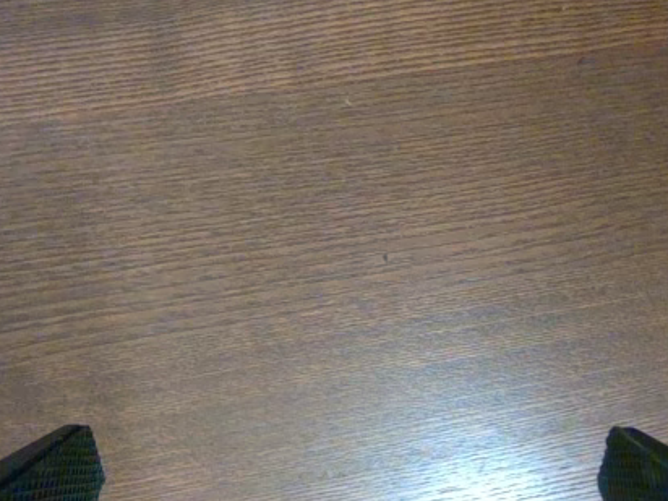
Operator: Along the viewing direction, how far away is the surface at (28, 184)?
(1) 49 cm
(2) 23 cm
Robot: 2
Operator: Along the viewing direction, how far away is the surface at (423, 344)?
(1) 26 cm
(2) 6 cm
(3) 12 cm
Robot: 1
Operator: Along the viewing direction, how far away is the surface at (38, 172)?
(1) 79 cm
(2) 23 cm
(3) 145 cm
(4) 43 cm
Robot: 2
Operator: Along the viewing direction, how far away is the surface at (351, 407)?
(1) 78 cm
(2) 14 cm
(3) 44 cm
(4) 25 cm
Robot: 4
